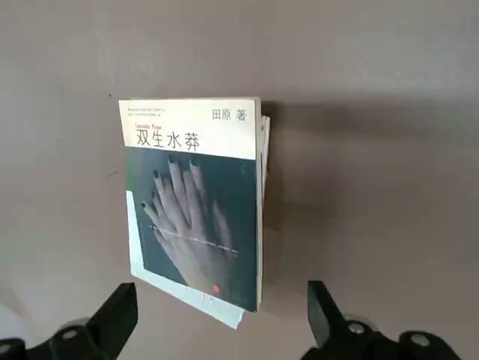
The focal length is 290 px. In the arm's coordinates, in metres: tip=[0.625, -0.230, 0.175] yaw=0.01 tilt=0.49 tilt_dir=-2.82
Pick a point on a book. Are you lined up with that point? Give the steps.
Book: pixel (197, 151)
Spot straight below the gripper: (306, 195)
Gap right in the picture ≈ -0.093 m
Gap up in the picture ≈ 0.049 m
Picture right, in the arm's axes = (cos(yaw), sin(yaw)) = (cos(0.01), sin(0.01)) = (1.000, 0.010)
Picture up, in the arm's axes = (-sin(yaw), cos(yaw)) = (-0.010, 1.000)
Move = gap right * picture right + gap up * picture up = -0.093 * (1.000, 0.010) + 0.049 * (-0.010, 1.000) = (-0.093, 0.048) m
Target = tip + move = (0.625, -0.230) + (-0.093, 0.048) = (0.532, -0.182) m
Length of the move = sqrt((-0.093)^2 + 0.048^2) = 0.105 m
Lined up (within 0.02 m)? 0.105 >= 0.02, so no
